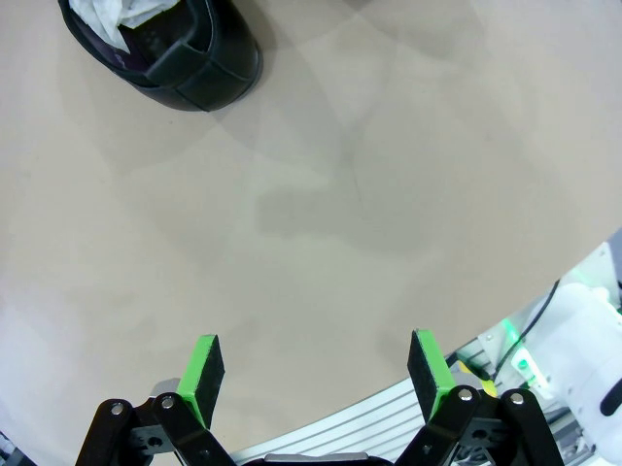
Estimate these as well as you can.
Does the point at (183,418) lie beyond 5.9 cm of the camera?
Yes
In this picture, how far from the camera is the point at (570,322) (cm)?
36.3 cm
What is the distance between the camera and the point at (276,192) (cm)?
25.5 cm
Can you tell how far the point at (271,227) is from the camera (cm)?
26.5 cm
The point at (371,249) or the point at (467,406), farther from camera?
The point at (371,249)
i need the depth for the point at (334,122)
I need it in cm.
23.5 cm
